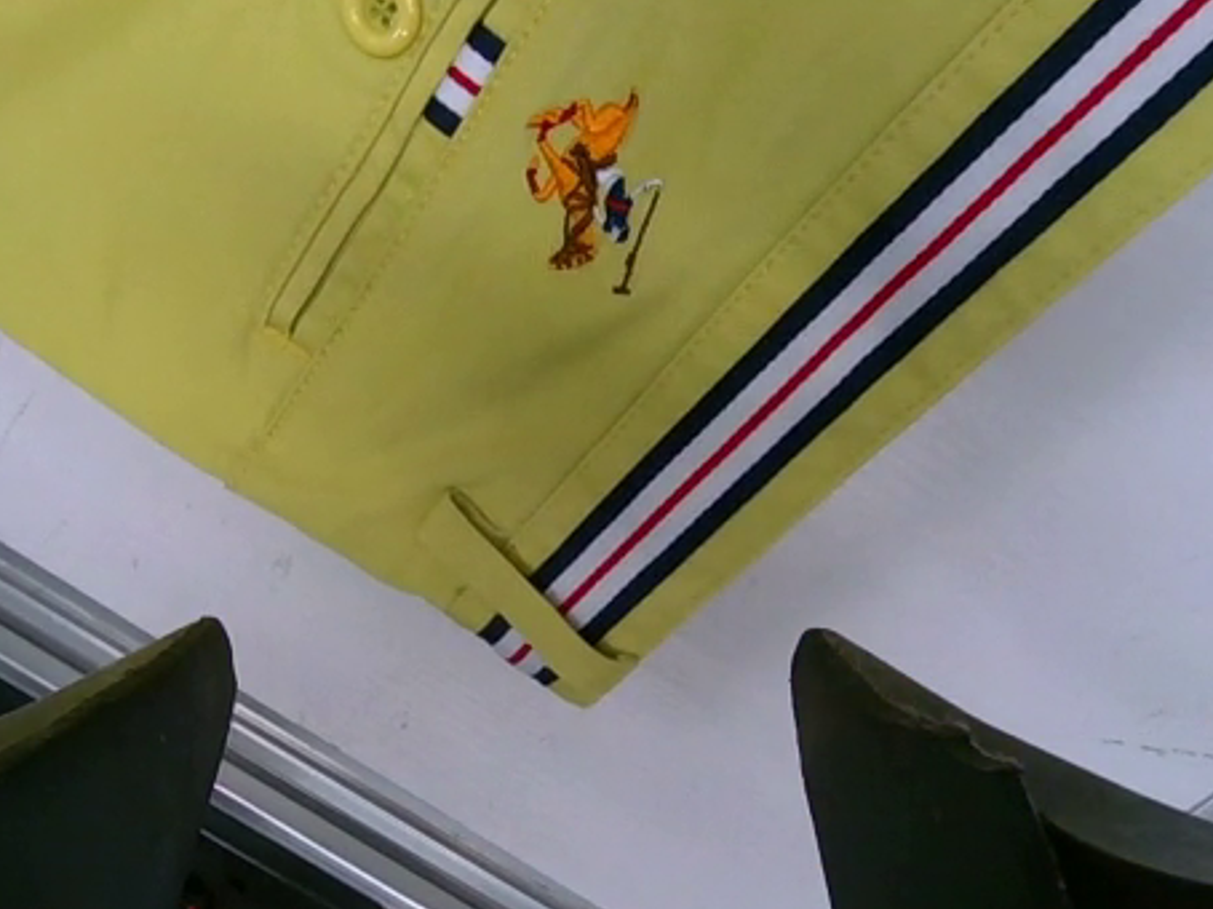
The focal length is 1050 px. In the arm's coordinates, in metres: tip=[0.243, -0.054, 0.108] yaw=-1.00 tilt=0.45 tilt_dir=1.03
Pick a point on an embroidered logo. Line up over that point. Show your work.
Embroidered logo: pixel (581, 135)
Where the gripper would land: (592, 468)
Offset right in the image ≈ -0.005 m
Offset up in the image ≈ 0.061 m
Image right, in the arm's axes = (cos(yaw), sin(yaw)) = (cos(-1.00), sin(-1.00)) = (0.540, -0.841)
Image up, in the arm's axes = (-sin(yaw), cos(yaw)) = (0.841, 0.540)
Move = offset right × image right + offset up × image up = -0.005 × (0.540, -0.841) + 0.061 × (0.841, 0.540) = (0.049, 0.037) m
New position = tip + move = (0.243, -0.054) + (0.049, 0.037) = (0.292, -0.017) m
Length of the move = √(0.049² + 0.037²) = 0.061 m
Already lined up (within 0.02 m)? 0.061 ≥ 0.02, so no
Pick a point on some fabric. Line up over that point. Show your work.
Fabric: pixel (527, 225)
Where the gripper would land: (592, 468)
Offset right in the image ≈ -0.015 m
Offset up in the image ≈ 0.045 m
Image right, in the arm's axes = (cos(yaw), sin(yaw)) = (cos(-1.00), sin(-1.00)) = (0.540, -0.841)
Image up, in the arm's axes = (-sin(yaw), cos(yaw)) = (0.841, 0.540)
Move = offset right × image right + offset up × image up = -0.015 × (0.540, -0.841) + 0.045 × (0.841, 0.540) = (0.030, 0.037) m
New position = tip + move = (0.243, -0.054) + (0.030, 0.037) = (0.273, -0.017) m
Length of the move = √(0.030² + 0.037²) = 0.048 m
Already lined up (within 0.02 m)? 0.048 ≥ 0.02, so no
